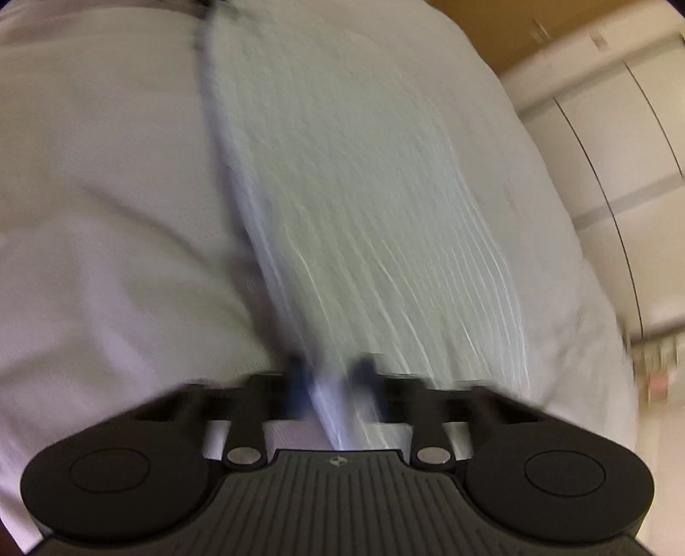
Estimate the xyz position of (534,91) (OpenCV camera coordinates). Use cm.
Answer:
(105.8, -113.0, 128.1)

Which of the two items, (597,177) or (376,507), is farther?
(597,177)

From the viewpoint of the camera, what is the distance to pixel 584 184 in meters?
1.306

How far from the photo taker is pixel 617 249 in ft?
4.208

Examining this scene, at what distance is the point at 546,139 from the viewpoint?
135.8 cm

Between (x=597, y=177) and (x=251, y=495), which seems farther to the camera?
(x=597, y=177)

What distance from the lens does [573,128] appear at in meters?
1.225

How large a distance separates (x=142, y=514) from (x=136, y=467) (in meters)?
0.013

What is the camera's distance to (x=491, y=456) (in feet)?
0.181

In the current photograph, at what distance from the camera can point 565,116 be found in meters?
1.229

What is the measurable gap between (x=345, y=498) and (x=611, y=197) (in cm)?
194.4

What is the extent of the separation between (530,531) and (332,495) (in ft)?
0.120

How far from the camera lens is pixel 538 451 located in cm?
5.4

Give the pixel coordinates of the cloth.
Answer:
(364, 193)

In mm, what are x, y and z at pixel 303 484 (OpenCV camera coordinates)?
(-8, 36, 52)

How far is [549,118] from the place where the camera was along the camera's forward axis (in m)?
1.294
